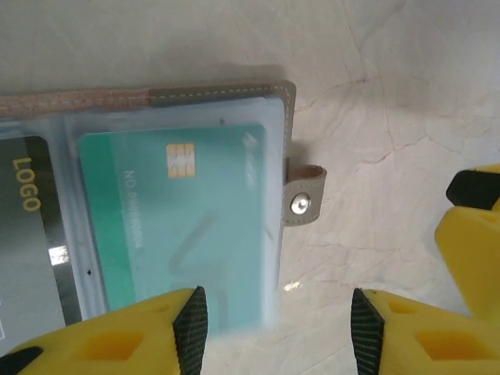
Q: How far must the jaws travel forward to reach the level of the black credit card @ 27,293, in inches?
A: Something like 0.4 inches.
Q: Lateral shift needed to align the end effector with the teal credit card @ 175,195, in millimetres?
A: 35 millimetres to the left.
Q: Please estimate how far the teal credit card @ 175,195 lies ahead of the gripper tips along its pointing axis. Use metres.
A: Estimated 0.041 metres.
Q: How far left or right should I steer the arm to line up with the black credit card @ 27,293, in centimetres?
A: Probably 7.2 centimetres to the left.
